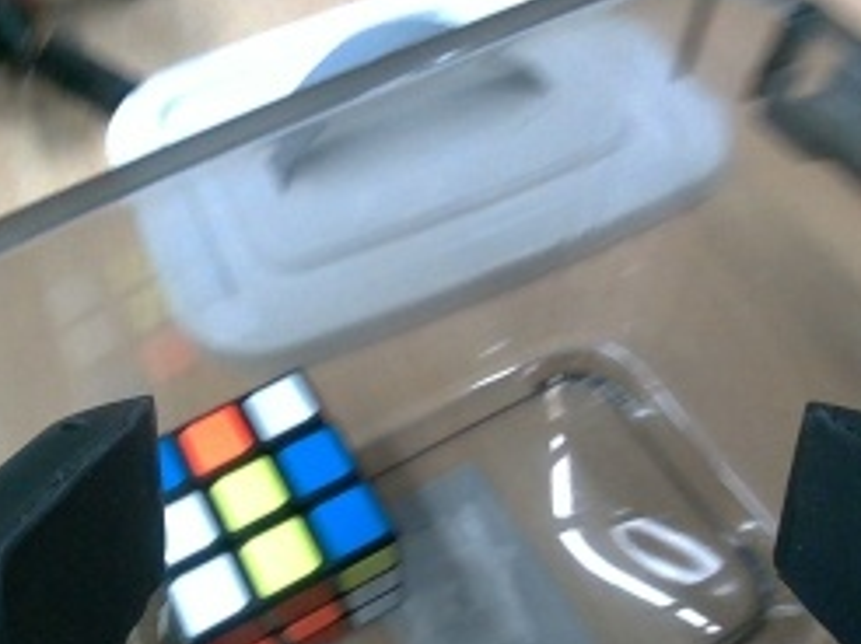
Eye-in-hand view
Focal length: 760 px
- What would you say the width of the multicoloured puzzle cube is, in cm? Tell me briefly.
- Best guess: 5 cm.
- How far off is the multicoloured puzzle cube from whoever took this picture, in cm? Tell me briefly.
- Estimated at 19 cm.
